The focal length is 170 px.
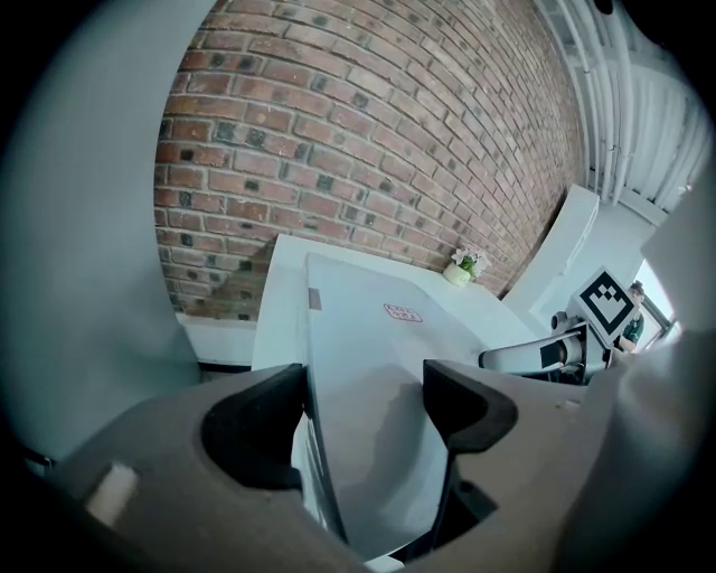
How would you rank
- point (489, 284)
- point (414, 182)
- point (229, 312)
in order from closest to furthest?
point (414, 182), point (229, 312), point (489, 284)

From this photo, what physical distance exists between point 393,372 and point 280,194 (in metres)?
0.459

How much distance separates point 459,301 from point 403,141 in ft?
1.809

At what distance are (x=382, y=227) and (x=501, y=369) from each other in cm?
49.7

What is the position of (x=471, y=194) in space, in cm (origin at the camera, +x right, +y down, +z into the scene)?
(44.5, -35.7, 55.5)

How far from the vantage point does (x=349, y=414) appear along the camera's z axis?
65 millimetres

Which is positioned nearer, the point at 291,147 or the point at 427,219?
the point at 291,147

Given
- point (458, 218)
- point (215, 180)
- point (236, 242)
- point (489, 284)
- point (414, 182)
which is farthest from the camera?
point (489, 284)

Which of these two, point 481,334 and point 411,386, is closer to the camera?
point 411,386

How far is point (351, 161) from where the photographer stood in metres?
0.384

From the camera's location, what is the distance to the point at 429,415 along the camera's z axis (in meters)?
0.074

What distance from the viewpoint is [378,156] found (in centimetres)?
39.1

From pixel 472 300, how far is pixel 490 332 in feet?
0.675

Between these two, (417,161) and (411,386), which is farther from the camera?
(417,161)

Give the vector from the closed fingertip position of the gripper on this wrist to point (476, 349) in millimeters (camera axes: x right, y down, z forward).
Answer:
(102, 9, 26)

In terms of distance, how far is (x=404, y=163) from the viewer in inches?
16.68

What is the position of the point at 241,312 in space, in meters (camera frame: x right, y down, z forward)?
(-0.445, 0.110, 0.555)

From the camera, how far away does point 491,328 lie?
1.630ft

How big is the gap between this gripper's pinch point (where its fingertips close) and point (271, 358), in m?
0.130

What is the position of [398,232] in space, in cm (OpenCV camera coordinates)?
(13.6, -18.0, 56.7)

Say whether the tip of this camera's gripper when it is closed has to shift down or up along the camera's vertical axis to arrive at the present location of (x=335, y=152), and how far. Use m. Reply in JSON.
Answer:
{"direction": "up", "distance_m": 0.381}

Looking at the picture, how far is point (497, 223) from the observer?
709mm

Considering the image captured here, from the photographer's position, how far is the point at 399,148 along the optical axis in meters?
0.391

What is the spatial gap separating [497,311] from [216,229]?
1.135 metres

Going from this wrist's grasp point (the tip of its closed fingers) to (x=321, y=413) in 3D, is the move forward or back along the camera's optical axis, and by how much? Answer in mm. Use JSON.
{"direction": "back", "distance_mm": 48}

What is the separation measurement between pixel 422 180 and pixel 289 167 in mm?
394

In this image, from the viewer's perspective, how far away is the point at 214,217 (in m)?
0.347
